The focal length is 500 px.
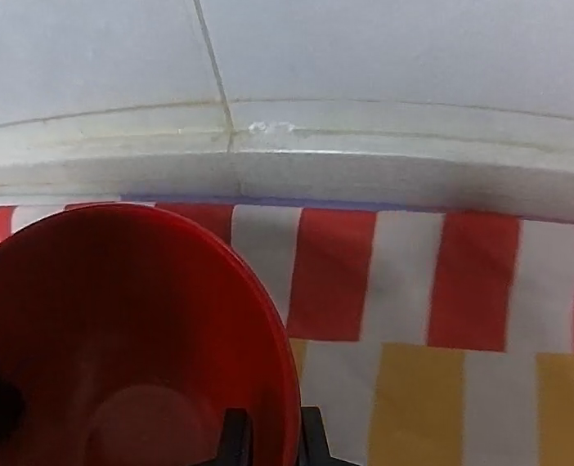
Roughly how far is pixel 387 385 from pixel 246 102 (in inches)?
5.47

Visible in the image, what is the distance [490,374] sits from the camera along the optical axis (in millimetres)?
190

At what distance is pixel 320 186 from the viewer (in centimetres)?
23.4

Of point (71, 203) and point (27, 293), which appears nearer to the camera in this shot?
point (27, 293)

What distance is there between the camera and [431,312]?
20.8cm

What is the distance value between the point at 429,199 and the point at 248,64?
0.100 metres

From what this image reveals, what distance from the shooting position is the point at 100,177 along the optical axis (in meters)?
0.257

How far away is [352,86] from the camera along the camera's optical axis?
0.211m

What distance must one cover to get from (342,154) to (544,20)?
107 mm

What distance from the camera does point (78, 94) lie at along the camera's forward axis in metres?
0.233

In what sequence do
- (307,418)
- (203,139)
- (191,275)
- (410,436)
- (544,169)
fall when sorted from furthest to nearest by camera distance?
(203,139) → (544,169) → (410,436) → (191,275) → (307,418)

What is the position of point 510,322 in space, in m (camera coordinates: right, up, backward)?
(0.097, -0.037, -0.200)

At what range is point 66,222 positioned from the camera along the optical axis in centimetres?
12.4

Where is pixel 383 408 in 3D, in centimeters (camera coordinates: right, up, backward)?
(3.8, -6.9, -18.8)

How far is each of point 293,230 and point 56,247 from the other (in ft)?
0.386

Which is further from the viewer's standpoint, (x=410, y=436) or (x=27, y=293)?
(x=410, y=436)

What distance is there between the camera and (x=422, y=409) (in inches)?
7.31

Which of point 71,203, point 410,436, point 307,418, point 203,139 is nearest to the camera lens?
point 307,418

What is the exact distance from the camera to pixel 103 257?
0.421 feet

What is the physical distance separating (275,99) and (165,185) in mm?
73

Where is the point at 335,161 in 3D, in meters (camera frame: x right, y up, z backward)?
(0.022, 0.032, -0.226)

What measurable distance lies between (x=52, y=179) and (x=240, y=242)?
0.121 meters

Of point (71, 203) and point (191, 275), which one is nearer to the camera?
point (191, 275)
